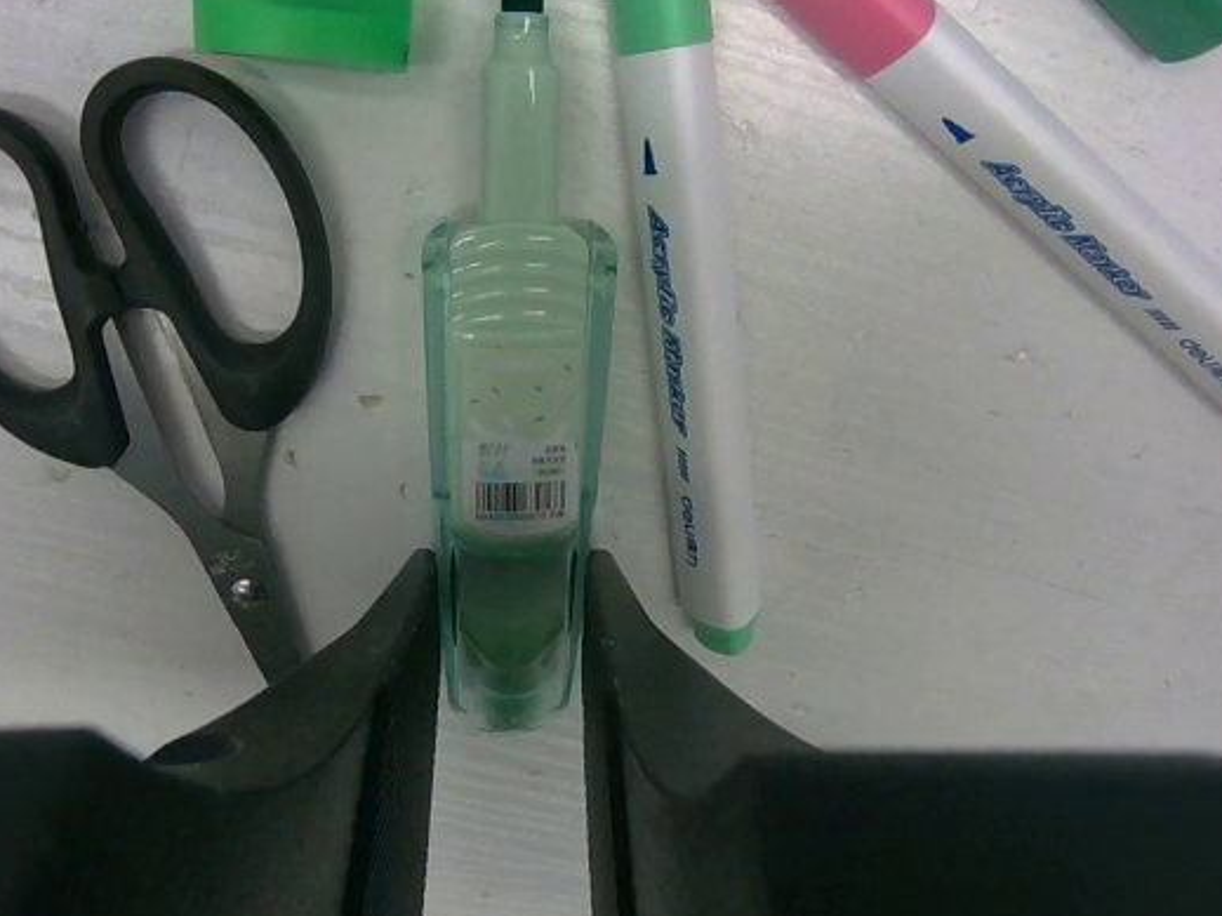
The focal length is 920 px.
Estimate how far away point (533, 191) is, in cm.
12.2
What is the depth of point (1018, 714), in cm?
16.8
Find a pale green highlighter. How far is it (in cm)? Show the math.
Position in the image: (519, 274)
Opposite edges: (427, 347), (608, 347)
Size in the image = 608 - 427 = 181 px
Actual size ≈ 2.6 cm
Depth = focal length * actual size / size in the image = 920 * 2.6 / 181 = 13.2 cm
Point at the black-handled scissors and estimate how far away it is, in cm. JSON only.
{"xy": [95, 420], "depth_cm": 13.3}
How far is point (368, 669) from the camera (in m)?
0.10
